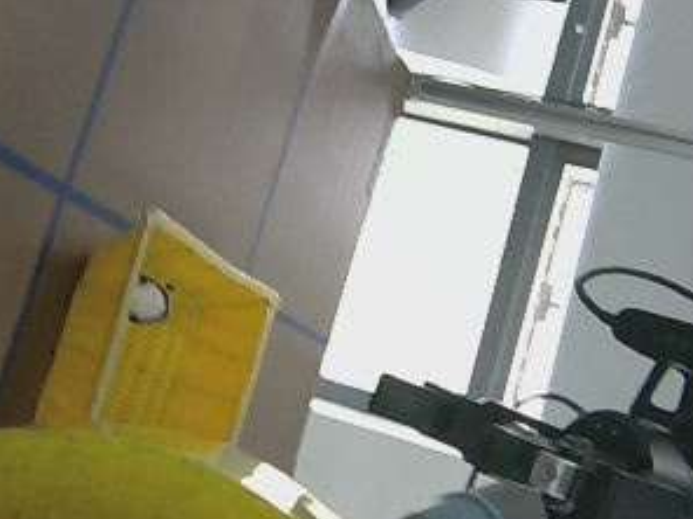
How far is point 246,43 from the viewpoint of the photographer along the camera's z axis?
3.315 feet

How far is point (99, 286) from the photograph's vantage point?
0.810 m

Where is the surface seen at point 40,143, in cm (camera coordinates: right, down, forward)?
(-21.2, -8.0, 74.5)

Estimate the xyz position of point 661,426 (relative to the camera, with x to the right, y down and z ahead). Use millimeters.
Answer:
(188, 100, 660)

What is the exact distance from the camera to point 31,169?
2.427ft

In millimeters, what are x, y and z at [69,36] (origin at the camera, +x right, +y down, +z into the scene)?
(-193, -156, 748)

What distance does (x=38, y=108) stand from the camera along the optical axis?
29.01 inches

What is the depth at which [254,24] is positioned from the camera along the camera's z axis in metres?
1.013

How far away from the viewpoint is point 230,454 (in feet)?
0.364

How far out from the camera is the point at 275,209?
113.2 centimetres

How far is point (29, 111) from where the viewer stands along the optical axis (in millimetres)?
729

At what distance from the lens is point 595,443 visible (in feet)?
1.952

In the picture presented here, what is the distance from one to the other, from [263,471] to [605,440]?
525 millimetres
